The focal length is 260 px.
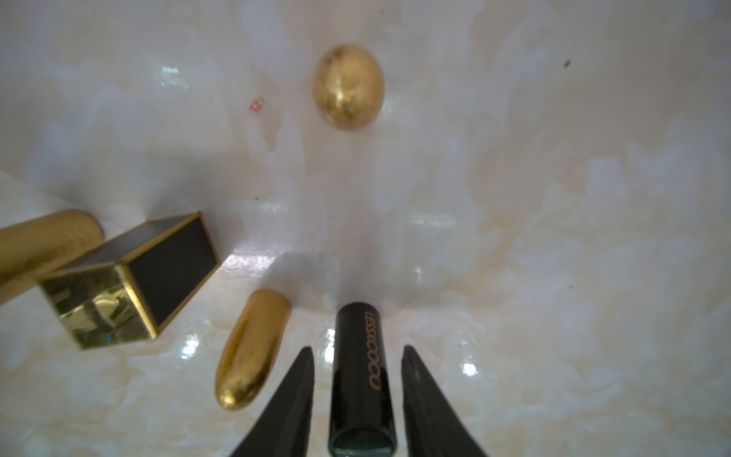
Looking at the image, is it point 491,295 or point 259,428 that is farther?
point 491,295

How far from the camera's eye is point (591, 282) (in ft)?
0.363

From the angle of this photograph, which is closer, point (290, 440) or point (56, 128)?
point (290, 440)

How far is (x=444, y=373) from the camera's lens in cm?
12.5

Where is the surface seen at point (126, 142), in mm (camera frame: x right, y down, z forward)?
(-80, -25, 88)

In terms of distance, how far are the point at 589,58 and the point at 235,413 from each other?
0.203 m

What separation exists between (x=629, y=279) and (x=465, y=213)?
82 mm

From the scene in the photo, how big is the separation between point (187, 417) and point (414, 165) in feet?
0.524

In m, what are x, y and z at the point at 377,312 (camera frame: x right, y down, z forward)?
(0.009, 0.038, 0.111)

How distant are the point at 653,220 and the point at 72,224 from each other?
0.722 feet

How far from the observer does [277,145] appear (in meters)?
0.090

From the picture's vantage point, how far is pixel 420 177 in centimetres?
9.4

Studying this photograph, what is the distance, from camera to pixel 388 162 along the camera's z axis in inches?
3.64

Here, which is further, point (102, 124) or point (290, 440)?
point (102, 124)

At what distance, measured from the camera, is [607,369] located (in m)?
0.127

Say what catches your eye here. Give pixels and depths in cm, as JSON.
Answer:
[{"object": "square gold-and-black cap", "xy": [131, 277], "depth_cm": 6.6}, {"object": "black cap", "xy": [359, 368], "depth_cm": 8.3}]

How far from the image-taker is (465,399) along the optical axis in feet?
0.429

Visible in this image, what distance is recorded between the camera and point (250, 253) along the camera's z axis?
10.2 cm
